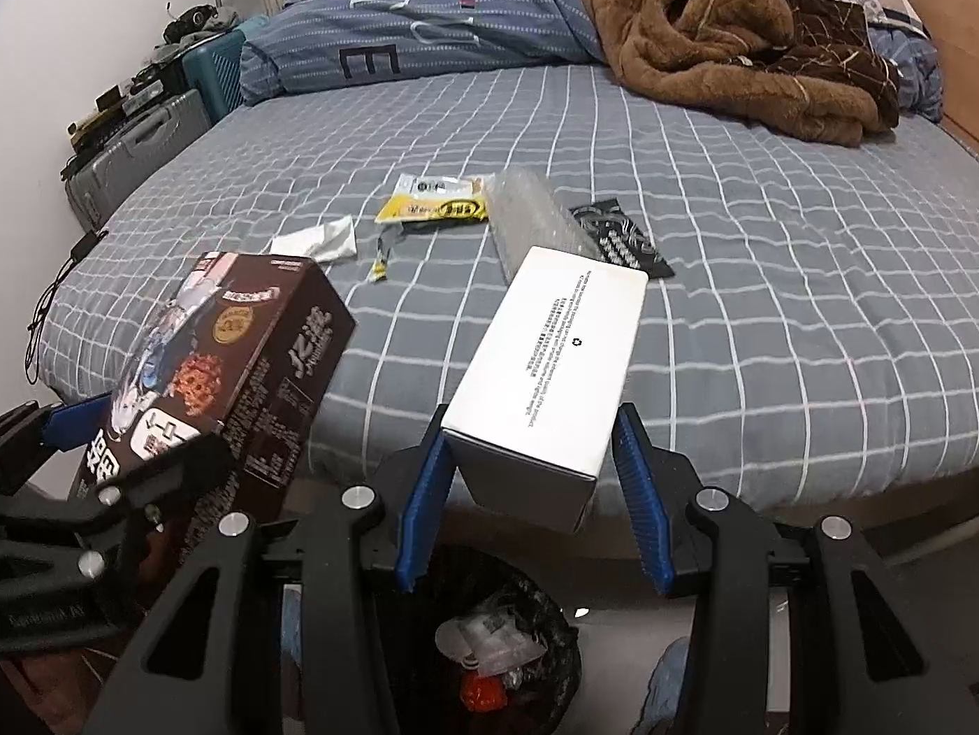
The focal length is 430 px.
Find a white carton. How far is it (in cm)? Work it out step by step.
Pixel: (557, 359)
Endpoints: (471, 361), (619, 405)
Size in pixels = √((619 - 471)² + (405 - 361)²) = 154 px
Real size ≈ 4.0 cm
Distance from the camera = focal length × real size / size in pixels = 430 × 4.0 / 154 = 11.2 cm
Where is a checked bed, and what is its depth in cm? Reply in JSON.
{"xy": [809, 310], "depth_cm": 30.3}
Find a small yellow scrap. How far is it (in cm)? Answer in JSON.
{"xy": [379, 265], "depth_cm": 34.7}
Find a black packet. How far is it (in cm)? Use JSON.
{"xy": [624, 237], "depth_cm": 36.8}
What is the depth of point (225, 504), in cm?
10.4
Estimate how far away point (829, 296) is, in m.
0.314
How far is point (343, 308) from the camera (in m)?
0.166
